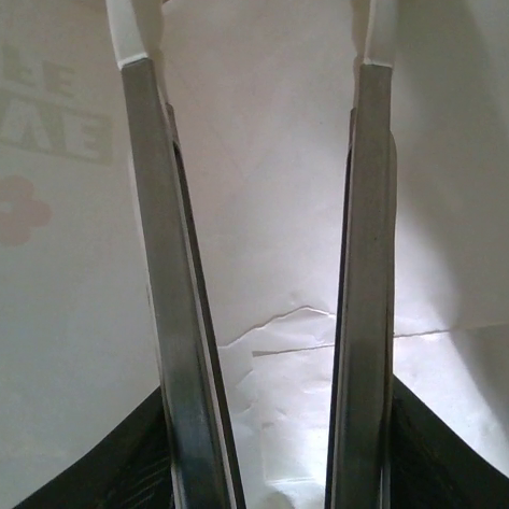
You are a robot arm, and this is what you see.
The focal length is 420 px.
| the bag near (264,154) lateral position vs fingertips | 0.8 cm to the left |
| the bag near (264,154) above/below tool axis (wrist cam) | 1.9 cm up |
| jaw tips to the bag near (264,154) forward along the gripper's pointing direction | 13.2 cm |
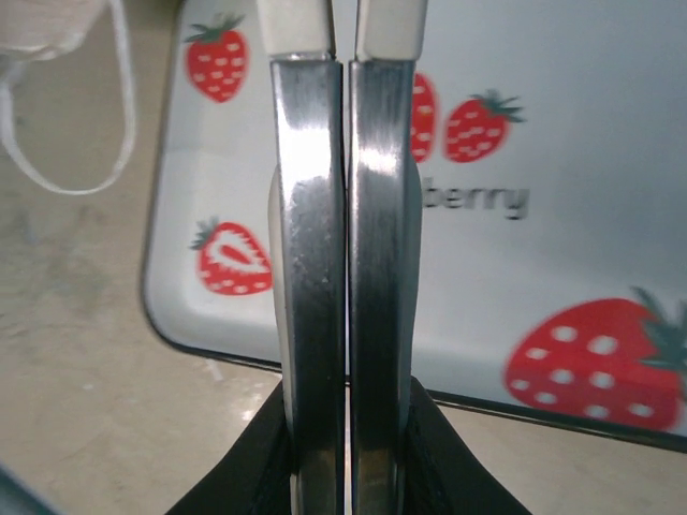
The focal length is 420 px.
| the thin white loop handle near (66,162) lateral position vs fingertips | 23.0 cm to the left |
| jaw tips to the thin white loop handle near (66,162) forward along the gripper's pointing direction | 26.1 cm |
